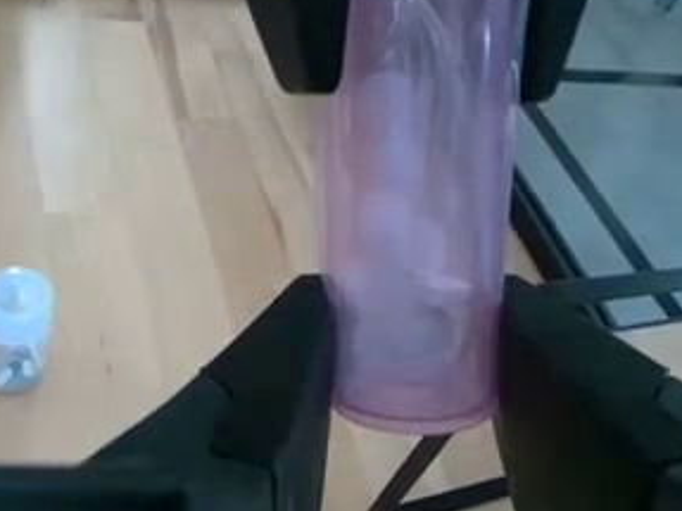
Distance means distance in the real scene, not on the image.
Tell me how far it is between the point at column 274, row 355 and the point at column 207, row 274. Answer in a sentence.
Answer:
The segment joining the point at column 274, row 355 and the point at column 207, row 274 has a length of 38.2 centimeters.
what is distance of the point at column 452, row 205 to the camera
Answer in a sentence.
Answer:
The point at column 452, row 205 lies at roughly 8.8 centimeters from the camera.
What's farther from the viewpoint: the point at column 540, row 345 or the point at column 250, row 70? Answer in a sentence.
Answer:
Between the point at column 540, row 345 and the point at column 250, row 70, the one lying at greater depth is the point at column 250, row 70.
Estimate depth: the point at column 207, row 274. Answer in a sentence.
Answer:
In this image, the depth of the point at column 207, row 274 is roughly 46.0 centimeters.
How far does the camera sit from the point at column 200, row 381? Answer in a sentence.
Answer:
The point at column 200, row 381 sits 7.7 centimeters from the camera.
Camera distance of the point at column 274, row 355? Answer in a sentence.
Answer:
The distance from the camera to the point at column 274, row 355 comes out to 8.4 centimeters.
